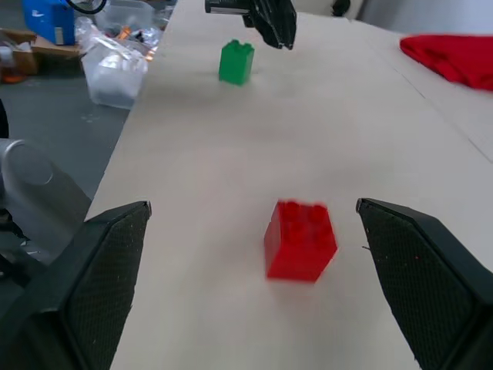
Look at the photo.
The green cube at <235, 62> has a width of 3.7 centimeters.
Of the red cube at <300, 240> and the green cube at <235, 62>, the more remote from the camera is the green cube.
